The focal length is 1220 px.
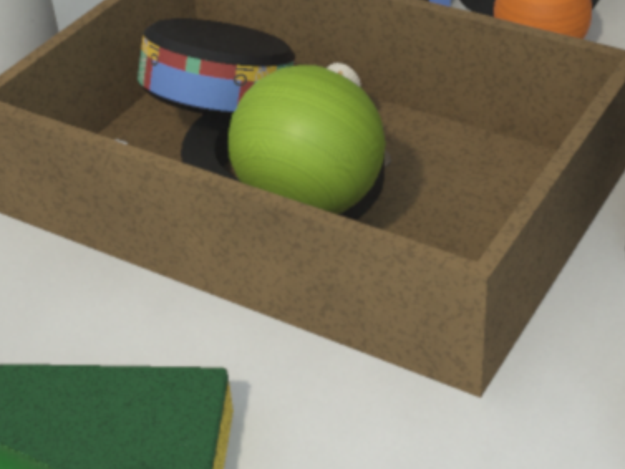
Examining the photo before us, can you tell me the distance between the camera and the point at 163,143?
0.73 m

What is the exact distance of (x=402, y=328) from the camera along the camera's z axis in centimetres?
56.6

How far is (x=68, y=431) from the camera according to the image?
1.725 ft

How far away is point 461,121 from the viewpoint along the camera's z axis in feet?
2.39

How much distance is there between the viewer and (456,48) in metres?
0.70

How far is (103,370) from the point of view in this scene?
552 millimetres

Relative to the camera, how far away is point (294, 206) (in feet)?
1.84
